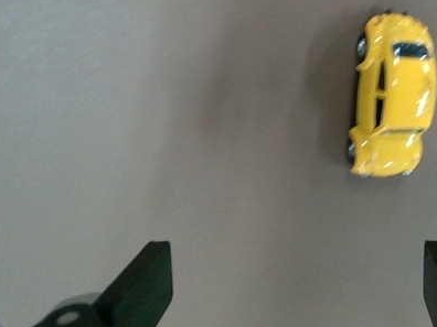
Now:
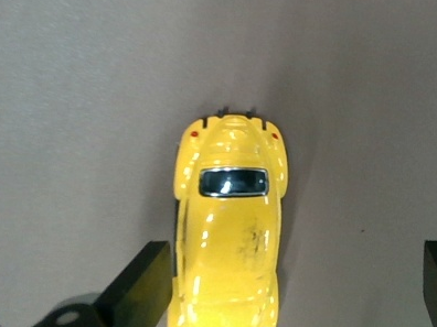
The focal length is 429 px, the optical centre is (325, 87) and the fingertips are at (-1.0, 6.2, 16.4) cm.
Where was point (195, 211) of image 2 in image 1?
[391, 67]
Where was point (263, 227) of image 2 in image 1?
[429, 80]
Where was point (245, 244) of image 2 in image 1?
[421, 89]
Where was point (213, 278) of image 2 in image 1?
[401, 110]
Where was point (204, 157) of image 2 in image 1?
[390, 36]
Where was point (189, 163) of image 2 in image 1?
[378, 41]
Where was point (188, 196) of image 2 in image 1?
[382, 59]
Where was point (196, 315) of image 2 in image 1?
[380, 140]
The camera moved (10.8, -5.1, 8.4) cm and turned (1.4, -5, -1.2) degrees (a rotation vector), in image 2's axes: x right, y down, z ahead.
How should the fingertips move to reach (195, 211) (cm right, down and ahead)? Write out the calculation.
Same point in image 1: (391, 67)
Lens distortion: small
Corrected for the turn = (391, 67) rotated by (-1.4, 5, 1.2) degrees = (430, 79)
Disparity in x = 430 - 195 = 235 px
Pixels from centre = 430 - 325 = 105 px
Depth = (focal length × move right - pixels from centre × move ahead) / disparity = (429 × 10.8 - 105 × 8.4) / 235 = (4633.2 - 882) / 235 = 3751.2 / 235 = 16.0 cm
Right of the camera = (x - centre x) × depth / focal length = (195 - 325) × 16.0 / 429 = -4.8 cm
Down from the camera = (y - centre y) × depth / focal length = (211 - 87) × 16.0 / 429 = 4.6 cm
From the fingertips = (right, down, depth) - fingertips = (-4.8, 4.6, 16.0) - (-1.0, 6.2, 16.4) = (-3.8, -1.6, -0.4) cm
Between the fingers? maybe
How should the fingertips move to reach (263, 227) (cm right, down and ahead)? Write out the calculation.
Same point in image 1: (429, 80)
Lens distortion: small
Corrected for the turn = (429, 80) rotated by (-1.4, 5, 1.2) degrees = (470, 93)
Disparity in x = 470 - 263 = 207 px
Pixels from centre = 470 - 325 = 145 px
Depth = (focal length × move right - pixels from centre × move ahead) / disparity = (429 × 10.8 - 145 × 8.4) / 207 = (4633.2 - 1218) / 207 = 3415.2 / 207 = 16.5 cm
Right of the camera = (x - centre x) × depth / focal length = (263 - 325) × 16.5 / 429 = -2.4 cm
Down from the camera = (y - centre y) × depth / focal length = (227 - 87) × 16.5 / 429 = 5.4 cm
From the fingertips = (right, down, depth) - fingertips = (-2.4, 5.4, 16.5) - (-1.0, 6.2, 16.4) = (-1.4, -0.8, 0.1) cm
Between the fingers? yes
